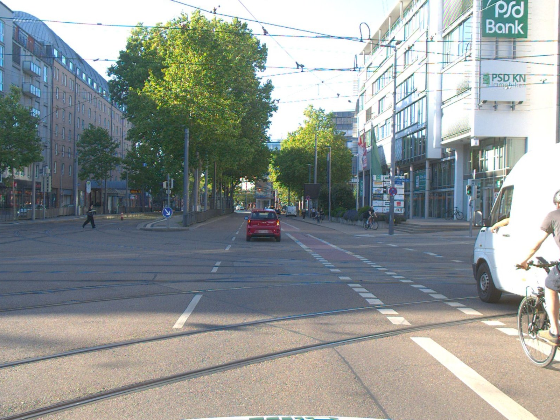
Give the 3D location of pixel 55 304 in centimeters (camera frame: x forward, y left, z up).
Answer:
(880, 353, -142)

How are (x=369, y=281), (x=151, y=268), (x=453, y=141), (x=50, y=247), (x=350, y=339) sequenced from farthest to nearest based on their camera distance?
(x=453, y=141) > (x=50, y=247) > (x=151, y=268) > (x=369, y=281) > (x=350, y=339)

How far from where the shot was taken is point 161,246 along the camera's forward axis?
72.6ft

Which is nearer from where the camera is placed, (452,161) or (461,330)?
(461,330)

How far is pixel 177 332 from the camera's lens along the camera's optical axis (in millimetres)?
7147

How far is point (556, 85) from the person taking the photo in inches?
1630

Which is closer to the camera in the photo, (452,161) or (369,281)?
(369,281)

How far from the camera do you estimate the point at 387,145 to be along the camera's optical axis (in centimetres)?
7369

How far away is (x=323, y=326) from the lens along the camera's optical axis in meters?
7.55

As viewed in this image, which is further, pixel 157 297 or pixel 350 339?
pixel 157 297

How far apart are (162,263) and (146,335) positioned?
28.6ft

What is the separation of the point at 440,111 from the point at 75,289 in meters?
47.9

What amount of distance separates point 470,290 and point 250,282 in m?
4.48

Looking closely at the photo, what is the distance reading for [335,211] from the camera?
2590 inches

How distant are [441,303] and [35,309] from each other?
6.55m

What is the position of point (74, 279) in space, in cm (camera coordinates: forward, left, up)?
(1183, 435, -140)

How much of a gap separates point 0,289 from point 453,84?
46188 millimetres

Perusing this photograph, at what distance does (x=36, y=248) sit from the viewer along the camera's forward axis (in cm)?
1992

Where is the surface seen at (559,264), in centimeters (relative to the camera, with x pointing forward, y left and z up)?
(548, -267, -49)

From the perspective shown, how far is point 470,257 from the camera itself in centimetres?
1963

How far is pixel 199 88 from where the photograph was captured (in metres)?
40.9

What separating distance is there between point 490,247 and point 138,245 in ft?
49.7

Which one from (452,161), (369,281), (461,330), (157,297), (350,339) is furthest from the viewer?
(452,161)
